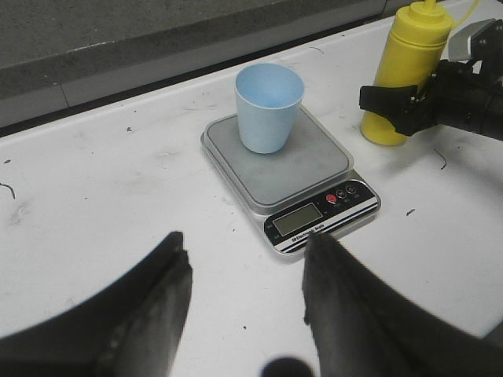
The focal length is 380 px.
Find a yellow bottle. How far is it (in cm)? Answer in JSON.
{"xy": [418, 37], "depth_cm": 40.6}
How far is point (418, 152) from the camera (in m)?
0.526
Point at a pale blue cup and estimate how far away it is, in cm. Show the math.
Pixel: (269, 89)
Opposite edges: (269, 64), (269, 152)
Size in the image = 152 − 64 = 88 px
Actual size ≈ 9.9 cm
Depth = focal length × actual size ÷ size in the image = 380 × 9.9 ÷ 88 = 42.8 cm
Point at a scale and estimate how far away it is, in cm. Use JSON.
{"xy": [299, 190], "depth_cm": 42.7}
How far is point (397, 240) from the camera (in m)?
0.435
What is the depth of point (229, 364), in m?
0.343
